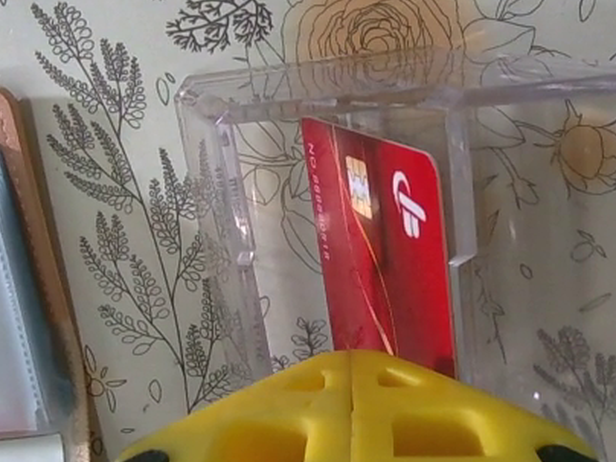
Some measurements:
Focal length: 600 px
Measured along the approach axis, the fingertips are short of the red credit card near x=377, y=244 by 19 millimetres.
